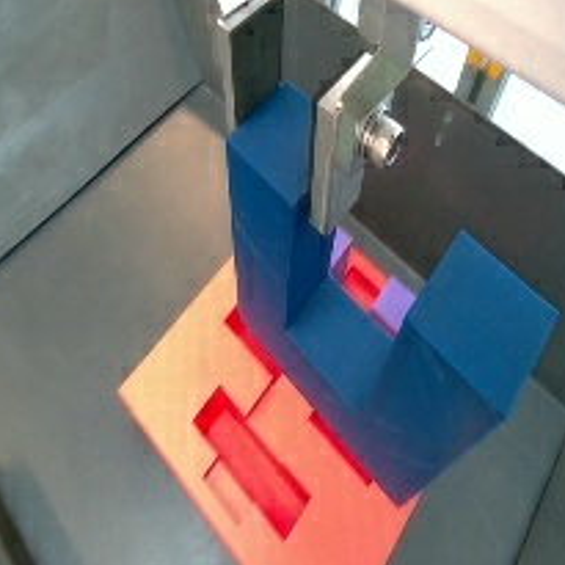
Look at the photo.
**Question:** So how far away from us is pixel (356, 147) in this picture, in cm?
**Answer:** 11.0 centimetres

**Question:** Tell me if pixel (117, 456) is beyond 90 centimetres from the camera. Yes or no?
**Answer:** No

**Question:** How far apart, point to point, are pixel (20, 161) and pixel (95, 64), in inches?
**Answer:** 5.0 inches

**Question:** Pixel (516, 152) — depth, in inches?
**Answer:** 13.9 inches

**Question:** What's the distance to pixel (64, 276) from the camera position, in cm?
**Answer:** 47.2 centimetres

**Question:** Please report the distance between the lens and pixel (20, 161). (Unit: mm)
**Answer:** 479 millimetres

